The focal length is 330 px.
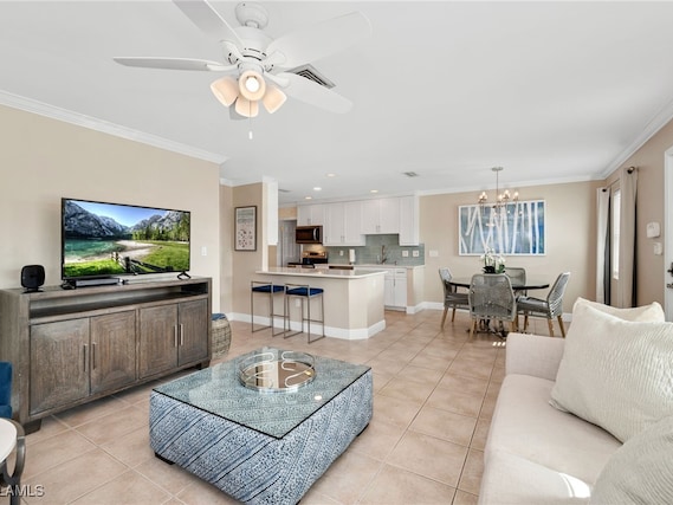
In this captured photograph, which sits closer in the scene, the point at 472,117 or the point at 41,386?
the point at 41,386

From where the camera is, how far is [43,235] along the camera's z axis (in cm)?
268

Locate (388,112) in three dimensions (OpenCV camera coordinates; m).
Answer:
(0.45, -1.19, 2.77)

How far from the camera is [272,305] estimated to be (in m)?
4.91

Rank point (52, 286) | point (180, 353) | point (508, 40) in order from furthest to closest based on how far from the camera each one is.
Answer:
point (180, 353)
point (52, 286)
point (508, 40)

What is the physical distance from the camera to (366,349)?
3.97m

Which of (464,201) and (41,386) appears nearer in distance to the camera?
(41,386)

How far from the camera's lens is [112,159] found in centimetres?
309

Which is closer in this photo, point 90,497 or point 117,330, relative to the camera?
point 90,497

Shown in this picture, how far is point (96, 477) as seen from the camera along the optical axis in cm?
177

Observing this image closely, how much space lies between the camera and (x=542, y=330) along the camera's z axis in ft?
15.4

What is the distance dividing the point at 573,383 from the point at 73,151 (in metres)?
3.88

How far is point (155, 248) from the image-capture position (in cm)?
319

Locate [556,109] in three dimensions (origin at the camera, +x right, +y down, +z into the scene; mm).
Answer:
(1845, -1199, 2706)

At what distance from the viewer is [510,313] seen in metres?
3.95

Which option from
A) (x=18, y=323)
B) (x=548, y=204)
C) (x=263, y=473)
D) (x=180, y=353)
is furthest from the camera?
(x=548, y=204)

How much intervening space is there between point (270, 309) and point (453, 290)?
312 centimetres

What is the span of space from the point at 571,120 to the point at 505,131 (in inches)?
21.2

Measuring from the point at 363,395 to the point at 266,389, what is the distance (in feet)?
2.08

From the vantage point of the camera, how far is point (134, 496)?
163cm

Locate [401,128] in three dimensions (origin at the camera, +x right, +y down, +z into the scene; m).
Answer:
(0.63, -1.20, 3.14)

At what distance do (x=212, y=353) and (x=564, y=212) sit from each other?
18.5 ft

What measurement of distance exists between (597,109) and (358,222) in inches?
186
